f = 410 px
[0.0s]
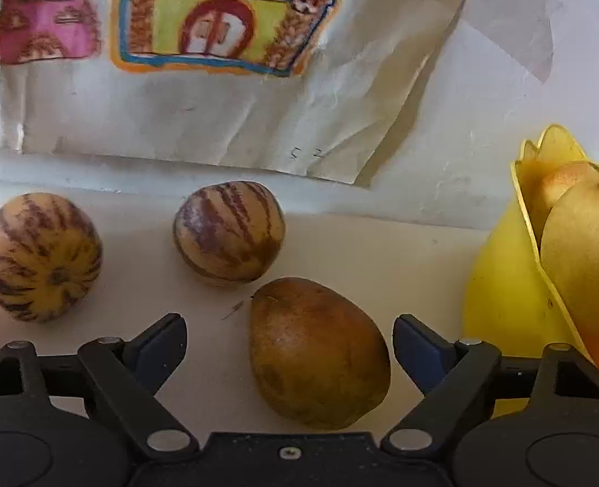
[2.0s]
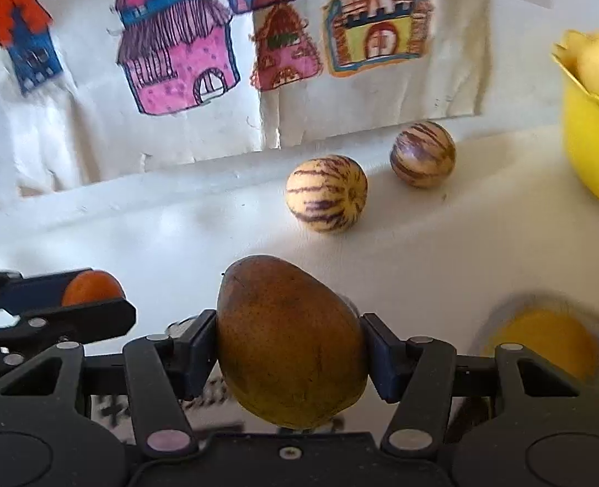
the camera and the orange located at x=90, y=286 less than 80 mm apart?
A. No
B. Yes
A
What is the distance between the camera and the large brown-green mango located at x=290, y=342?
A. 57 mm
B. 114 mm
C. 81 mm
B
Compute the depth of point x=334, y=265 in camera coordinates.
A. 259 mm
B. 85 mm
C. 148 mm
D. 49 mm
A
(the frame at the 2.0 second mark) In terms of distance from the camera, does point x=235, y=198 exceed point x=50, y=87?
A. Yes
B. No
A
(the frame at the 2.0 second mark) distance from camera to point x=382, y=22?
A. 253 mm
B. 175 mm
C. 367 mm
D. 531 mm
A
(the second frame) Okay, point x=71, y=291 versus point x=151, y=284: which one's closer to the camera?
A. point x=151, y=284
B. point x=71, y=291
B
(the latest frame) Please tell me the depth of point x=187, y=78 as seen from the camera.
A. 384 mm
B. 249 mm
B
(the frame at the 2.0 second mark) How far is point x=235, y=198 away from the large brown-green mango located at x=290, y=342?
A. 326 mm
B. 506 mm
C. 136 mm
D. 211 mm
D
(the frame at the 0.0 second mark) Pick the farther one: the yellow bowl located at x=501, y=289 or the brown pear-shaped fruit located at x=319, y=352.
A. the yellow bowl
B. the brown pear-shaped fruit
A
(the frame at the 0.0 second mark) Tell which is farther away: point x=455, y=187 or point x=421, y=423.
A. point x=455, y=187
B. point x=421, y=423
A
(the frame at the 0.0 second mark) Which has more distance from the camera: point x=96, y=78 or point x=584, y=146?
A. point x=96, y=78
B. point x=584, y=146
B
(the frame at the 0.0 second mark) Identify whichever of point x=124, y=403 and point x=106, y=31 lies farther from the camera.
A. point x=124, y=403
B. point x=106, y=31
B
